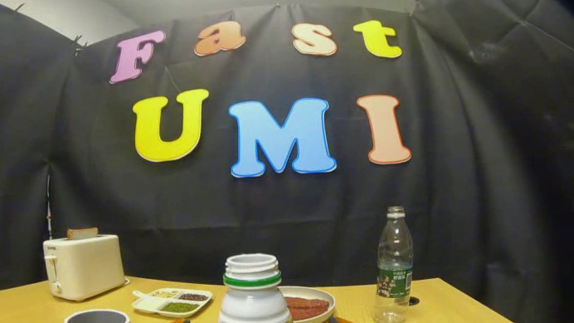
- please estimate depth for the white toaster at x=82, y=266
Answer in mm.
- About 462 millimetres.
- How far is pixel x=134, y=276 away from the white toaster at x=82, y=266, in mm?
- About 394 millimetres.
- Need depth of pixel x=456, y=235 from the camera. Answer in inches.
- About 29.4 inches.
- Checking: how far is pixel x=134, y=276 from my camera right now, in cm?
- About 79.3 centimetres.
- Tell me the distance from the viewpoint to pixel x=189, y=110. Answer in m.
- About 0.929 metres.
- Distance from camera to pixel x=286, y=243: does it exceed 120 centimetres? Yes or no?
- No.
